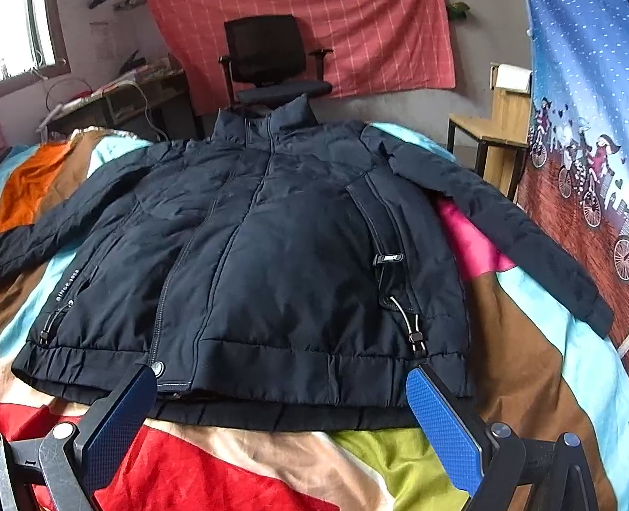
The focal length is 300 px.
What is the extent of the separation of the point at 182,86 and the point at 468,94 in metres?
1.942

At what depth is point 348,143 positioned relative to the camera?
1.528 ft

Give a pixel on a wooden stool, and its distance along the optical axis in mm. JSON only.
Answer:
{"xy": [490, 139], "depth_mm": 885}

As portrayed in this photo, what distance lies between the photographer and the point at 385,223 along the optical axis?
277mm

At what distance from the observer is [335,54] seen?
1.610 meters

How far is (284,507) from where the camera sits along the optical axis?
0.131 m

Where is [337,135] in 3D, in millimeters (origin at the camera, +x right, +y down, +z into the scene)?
(46, -217, 506)

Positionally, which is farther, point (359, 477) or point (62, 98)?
point (62, 98)

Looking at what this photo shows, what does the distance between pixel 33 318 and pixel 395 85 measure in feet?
7.094

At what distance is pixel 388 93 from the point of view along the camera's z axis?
70.82 inches

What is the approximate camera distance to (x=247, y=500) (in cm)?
13.4

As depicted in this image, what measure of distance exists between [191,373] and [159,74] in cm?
177.9

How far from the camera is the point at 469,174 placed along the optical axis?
0.338m

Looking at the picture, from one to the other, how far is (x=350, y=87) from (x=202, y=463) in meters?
2.061

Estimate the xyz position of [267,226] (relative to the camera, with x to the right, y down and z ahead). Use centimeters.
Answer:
(-3.9, -2.5, 24.8)

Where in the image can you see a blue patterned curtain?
(602, 91)

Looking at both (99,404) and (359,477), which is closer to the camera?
(99,404)

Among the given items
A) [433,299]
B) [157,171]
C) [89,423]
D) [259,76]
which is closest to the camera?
[89,423]

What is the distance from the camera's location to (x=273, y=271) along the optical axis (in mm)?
205
